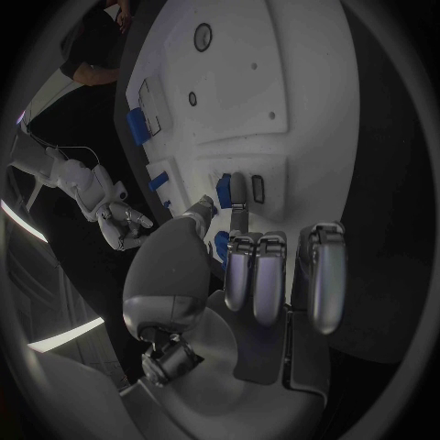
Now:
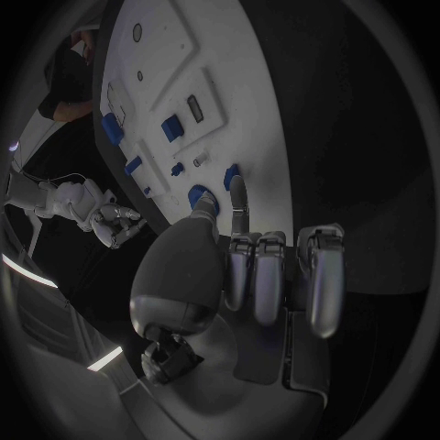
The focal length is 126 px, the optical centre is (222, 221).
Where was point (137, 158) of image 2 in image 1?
[164, 173]
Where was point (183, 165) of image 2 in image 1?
[219, 211]
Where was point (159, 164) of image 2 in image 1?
[188, 190]
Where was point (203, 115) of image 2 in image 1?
[265, 200]
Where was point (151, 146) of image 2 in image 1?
[184, 171]
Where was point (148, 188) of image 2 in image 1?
[169, 202]
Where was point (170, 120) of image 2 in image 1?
[225, 182]
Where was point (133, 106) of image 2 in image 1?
[171, 121]
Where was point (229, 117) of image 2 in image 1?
[288, 214]
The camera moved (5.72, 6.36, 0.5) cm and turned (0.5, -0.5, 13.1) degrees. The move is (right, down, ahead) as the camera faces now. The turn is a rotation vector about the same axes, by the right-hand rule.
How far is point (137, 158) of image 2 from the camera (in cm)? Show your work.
Match in image 1: (164, 173)
Lens distortion: too large to triangulate
Depth: about 21.7 cm
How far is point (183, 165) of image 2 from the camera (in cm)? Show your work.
Match in image 1: (219, 211)
Lens distortion: too large to triangulate
Depth: about 19.3 cm
